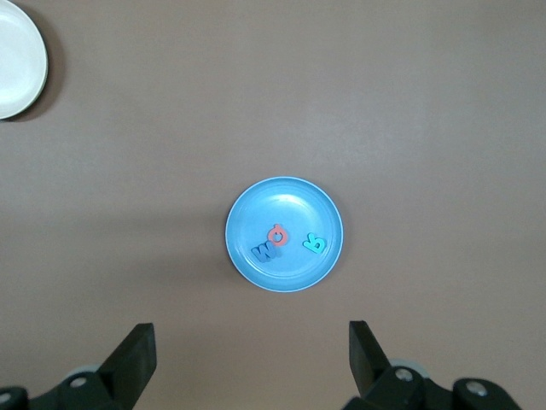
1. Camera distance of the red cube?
This image doesn't seem to have a red cube in it.
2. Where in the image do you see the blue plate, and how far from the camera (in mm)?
284,233, 569 millimetres
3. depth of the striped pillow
I can't answer that: there isn't a striped pillow in the photo.
